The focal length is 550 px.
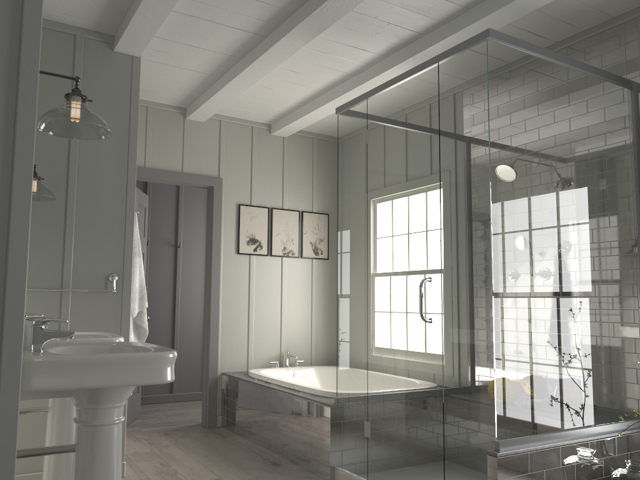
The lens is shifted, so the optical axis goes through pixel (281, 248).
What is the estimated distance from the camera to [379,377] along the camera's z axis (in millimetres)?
3089

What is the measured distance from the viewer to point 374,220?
3215 mm

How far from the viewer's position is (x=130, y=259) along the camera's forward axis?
11.6 ft

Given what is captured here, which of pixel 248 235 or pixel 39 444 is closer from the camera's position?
pixel 39 444

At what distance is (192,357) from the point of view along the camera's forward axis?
240 inches

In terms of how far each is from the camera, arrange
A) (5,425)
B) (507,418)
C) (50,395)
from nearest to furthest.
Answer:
(5,425) < (50,395) < (507,418)

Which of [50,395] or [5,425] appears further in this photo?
[50,395]

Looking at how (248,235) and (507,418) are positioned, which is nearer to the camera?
(507,418)

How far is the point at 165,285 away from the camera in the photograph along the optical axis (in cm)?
601

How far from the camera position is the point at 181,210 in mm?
6156

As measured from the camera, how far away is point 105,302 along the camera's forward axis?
3432 millimetres

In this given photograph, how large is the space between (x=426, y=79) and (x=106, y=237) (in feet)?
6.93

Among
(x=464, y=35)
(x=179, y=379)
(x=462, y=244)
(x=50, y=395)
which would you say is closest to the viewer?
(x=50, y=395)

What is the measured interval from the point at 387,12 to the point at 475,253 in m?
1.59

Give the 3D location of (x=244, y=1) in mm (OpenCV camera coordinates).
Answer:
(-211, -1407, 3144)

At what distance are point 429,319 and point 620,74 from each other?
6.23 ft

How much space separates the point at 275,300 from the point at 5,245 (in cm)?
369

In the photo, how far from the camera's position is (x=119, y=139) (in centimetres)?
355

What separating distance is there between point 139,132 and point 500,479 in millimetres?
3720

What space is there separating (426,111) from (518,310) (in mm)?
1114

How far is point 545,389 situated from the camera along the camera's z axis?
257 centimetres

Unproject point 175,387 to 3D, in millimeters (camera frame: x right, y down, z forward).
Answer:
(-1139, 1502, 5963)

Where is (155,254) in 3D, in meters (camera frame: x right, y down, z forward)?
(-1.36, 0.06, 5.99)
